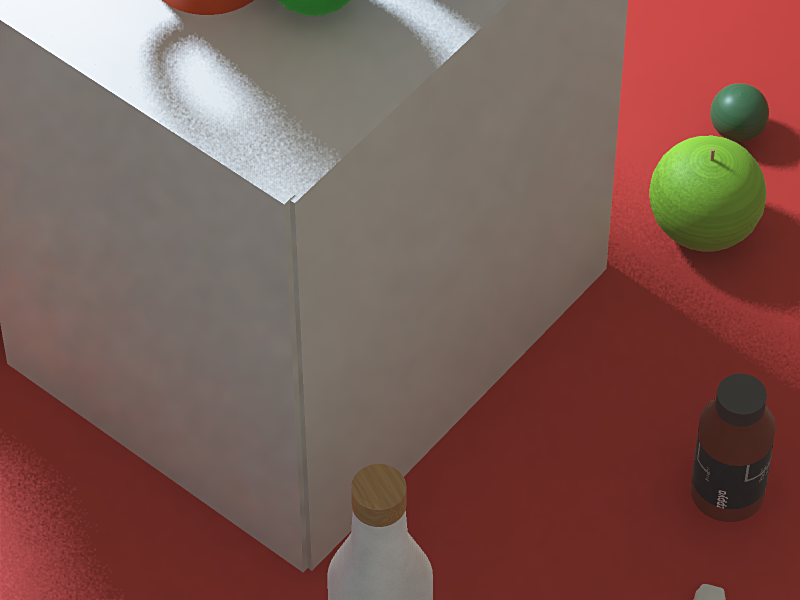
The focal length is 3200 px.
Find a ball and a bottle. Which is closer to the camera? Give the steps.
Ball: at (739, 112), depth: about 215.1 cm
Bottle: at (733, 450), depth: about 193.7 cm
Depths: 193.7 < 215.1
Closer: bottle
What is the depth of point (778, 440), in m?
2.034
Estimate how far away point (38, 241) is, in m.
1.917
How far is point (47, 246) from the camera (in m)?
1.913
